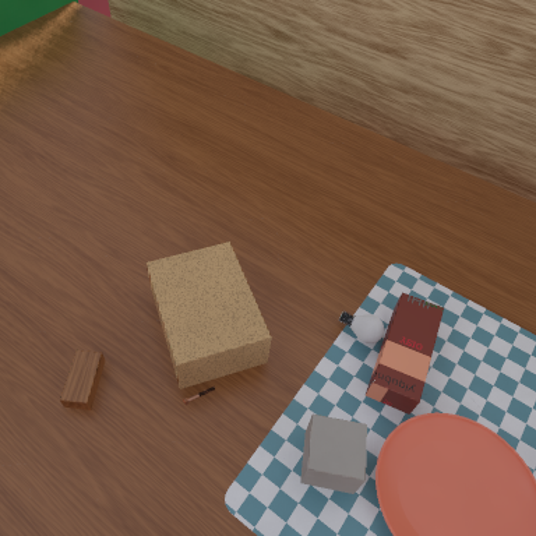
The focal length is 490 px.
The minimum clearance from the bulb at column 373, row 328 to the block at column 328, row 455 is 98 mm.
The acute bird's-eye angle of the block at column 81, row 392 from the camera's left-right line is 86 degrees.
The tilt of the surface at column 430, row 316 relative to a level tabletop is 0 degrees.
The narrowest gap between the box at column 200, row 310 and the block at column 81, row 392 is 64 mm.
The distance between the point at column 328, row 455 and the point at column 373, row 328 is 145 mm.
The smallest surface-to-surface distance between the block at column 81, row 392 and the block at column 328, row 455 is 202 mm.
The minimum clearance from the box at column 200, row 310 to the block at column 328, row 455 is 77 mm.
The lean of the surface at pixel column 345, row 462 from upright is 90 degrees.
